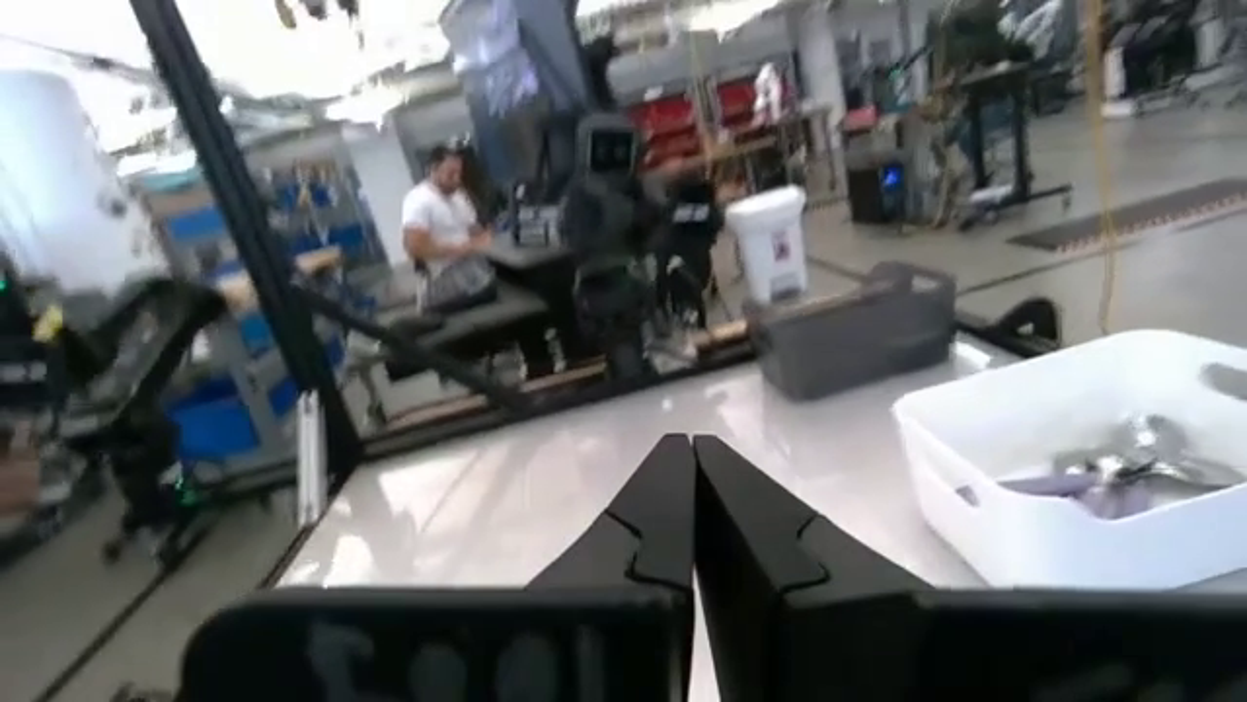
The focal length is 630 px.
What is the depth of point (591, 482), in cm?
62.8
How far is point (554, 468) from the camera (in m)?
0.678
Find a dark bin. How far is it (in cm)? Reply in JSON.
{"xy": [868, 334], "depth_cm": 64.9}
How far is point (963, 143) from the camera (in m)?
4.227
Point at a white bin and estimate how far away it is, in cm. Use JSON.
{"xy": [988, 422], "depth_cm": 44.3}
